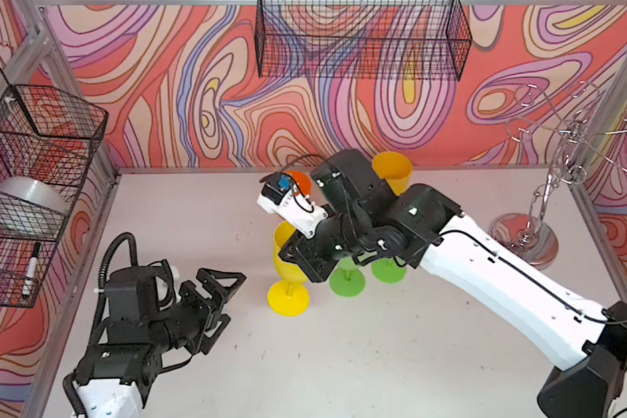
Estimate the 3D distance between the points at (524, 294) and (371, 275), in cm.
55.9
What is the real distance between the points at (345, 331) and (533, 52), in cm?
71.5
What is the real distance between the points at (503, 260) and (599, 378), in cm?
13.4
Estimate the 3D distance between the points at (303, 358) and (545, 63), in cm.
81.0
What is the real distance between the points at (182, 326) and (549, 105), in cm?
96.8
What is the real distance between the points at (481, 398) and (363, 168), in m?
0.556
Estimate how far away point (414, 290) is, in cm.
101.1
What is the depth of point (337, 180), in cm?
56.8
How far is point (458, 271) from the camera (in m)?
0.512
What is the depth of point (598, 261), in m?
1.074
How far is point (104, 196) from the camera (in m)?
1.239
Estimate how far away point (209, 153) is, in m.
1.237
